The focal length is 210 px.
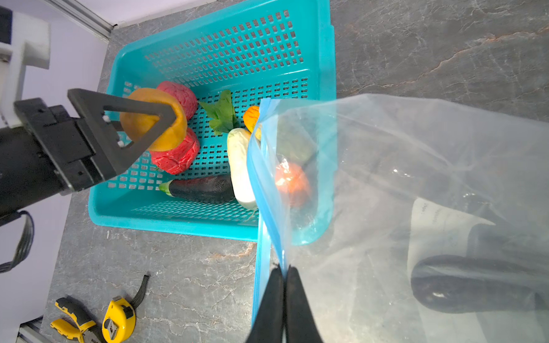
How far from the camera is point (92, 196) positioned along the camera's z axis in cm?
31.5

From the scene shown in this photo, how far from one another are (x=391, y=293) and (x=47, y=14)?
2.825 feet

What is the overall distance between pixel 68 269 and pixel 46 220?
135 millimetres

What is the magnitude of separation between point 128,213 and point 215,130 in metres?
0.167

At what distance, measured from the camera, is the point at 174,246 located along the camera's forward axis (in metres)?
0.381

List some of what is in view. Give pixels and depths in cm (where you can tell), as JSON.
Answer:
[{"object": "clear zip-top bag", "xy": [401, 174]}, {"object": "dark eggplant", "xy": [201, 188], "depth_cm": 31.8}, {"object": "light-blue zipper", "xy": [261, 272]}]

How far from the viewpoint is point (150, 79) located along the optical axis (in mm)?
376

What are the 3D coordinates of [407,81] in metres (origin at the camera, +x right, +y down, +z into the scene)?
(0.176, -0.111, 0.262)

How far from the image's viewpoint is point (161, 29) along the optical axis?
1.606ft

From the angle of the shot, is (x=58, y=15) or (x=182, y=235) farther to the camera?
(x=58, y=15)

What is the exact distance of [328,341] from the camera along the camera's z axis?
24.0cm

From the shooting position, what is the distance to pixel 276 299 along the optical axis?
74 millimetres

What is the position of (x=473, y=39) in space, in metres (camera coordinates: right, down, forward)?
(0.245, -0.152, 0.238)

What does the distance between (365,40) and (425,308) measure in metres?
0.321

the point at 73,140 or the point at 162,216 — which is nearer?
the point at 73,140

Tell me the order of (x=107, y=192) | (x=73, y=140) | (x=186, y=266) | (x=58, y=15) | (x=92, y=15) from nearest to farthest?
(x=73, y=140), (x=107, y=192), (x=186, y=266), (x=58, y=15), (x=92, y=15)

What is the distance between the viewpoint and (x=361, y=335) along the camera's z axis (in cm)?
23.1

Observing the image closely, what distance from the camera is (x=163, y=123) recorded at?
0.725ft
